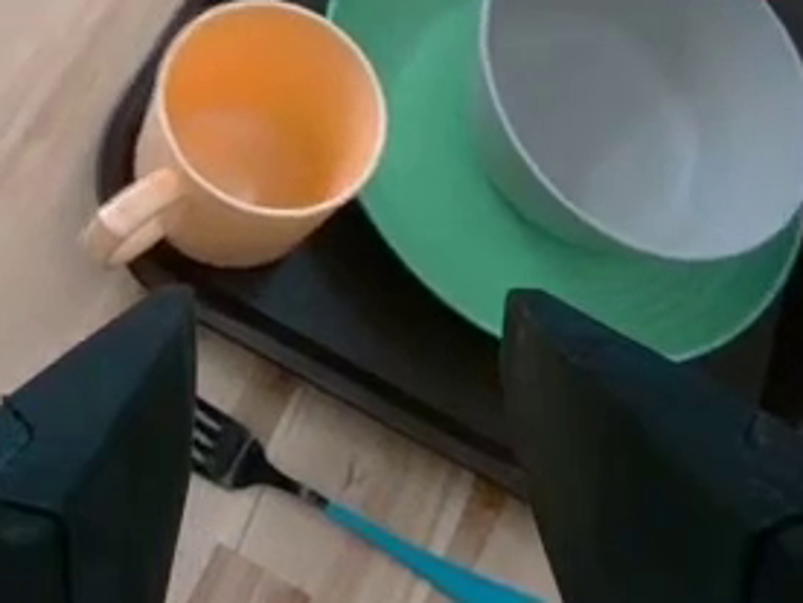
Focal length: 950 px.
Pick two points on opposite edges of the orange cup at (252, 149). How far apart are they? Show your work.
Real span ≈ 10.9 cm
Endpoints: (202, 262), (314, 12)
Span in the image = √((314 − 202)² + (262 − 12)²) = 274 px
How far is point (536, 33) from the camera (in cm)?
47.6
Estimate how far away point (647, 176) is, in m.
0.470
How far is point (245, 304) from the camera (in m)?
0.407
